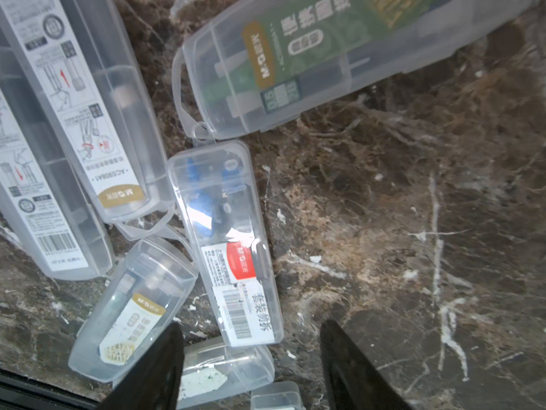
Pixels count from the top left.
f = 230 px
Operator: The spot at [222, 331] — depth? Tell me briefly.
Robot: Somewhere near 5.9 inches.
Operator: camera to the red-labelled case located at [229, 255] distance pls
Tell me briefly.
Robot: Roughly 5.0 inches from the viewpoint.
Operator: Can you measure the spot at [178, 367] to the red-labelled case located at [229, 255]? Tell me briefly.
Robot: 2.1 inches
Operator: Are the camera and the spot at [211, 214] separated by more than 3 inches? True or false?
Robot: true
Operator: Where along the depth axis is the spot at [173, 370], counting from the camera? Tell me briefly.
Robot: Roughly 3.2 inches.
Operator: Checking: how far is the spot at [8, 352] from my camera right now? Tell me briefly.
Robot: Somewhere near 7.1 inches.
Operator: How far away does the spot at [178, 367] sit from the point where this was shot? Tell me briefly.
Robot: Its depth is about 3.4 inches.
